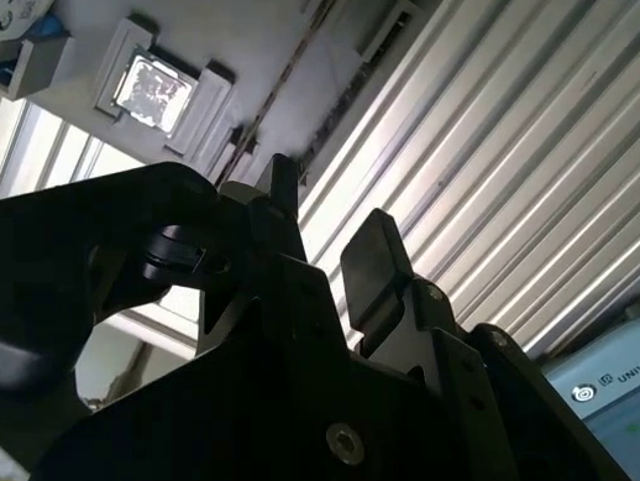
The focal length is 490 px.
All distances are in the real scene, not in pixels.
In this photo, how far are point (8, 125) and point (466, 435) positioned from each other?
314 mm

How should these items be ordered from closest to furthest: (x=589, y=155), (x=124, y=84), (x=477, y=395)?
(x=477, y=395)
(x=124, y=84)
(x=589, y=155)

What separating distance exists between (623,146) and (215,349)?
1.021 feet

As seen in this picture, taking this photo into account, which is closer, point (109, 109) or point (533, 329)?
point (109, 109)

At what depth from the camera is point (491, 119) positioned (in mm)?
292

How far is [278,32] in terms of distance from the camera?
0.842 feet

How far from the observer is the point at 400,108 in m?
0.287

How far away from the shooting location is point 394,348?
0.364 feet

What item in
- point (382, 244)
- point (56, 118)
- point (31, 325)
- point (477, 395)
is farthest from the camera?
point (56, 118)

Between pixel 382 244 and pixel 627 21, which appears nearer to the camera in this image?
pixel 382 244

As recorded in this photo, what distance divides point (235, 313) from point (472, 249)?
0.879ft

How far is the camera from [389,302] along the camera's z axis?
123 millimetres

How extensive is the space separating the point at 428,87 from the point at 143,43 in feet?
0.522

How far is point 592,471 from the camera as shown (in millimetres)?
82

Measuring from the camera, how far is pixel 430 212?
321 millimetres

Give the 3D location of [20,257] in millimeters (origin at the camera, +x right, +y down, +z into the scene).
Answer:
(-45, 3, 72)

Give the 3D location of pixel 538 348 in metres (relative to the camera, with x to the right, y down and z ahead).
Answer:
(0.166, 0.082, 0.378)

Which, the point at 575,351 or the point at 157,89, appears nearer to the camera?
the point at 157,89

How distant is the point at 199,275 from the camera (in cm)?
10.4

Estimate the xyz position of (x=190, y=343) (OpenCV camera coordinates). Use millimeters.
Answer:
(-98, 78, 372)

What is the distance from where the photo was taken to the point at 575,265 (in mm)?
344

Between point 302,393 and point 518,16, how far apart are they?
268mm

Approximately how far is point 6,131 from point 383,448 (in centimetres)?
31.1
